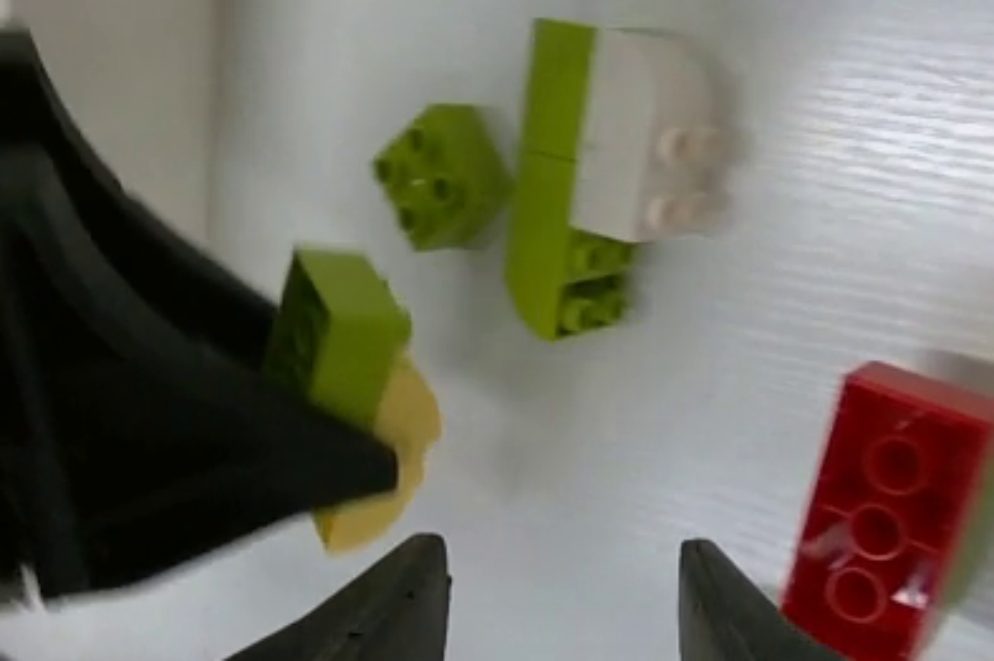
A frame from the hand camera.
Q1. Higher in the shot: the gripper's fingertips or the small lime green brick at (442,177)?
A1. The small lime green brick at (442,177)

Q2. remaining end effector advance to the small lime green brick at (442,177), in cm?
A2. 15.6 centimeters

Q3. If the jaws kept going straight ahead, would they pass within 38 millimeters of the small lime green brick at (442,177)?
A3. No

